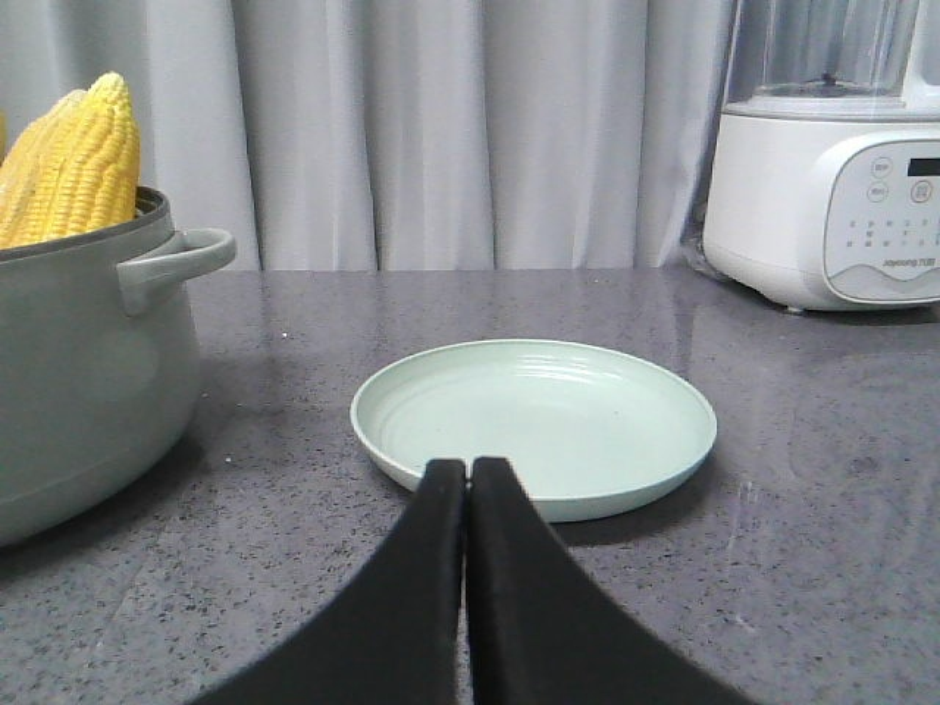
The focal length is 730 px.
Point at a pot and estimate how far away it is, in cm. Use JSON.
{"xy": [99, 348], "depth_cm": 31.9}
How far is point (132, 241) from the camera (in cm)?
33.4
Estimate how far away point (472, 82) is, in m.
0.731
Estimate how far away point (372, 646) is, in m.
0.067
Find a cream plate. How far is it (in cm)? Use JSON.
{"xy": [598, 429], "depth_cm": 42.7}
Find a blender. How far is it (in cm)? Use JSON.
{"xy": [824, 213], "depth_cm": 58.8}
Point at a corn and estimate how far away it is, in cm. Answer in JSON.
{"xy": [69, 172], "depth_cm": 37.5}
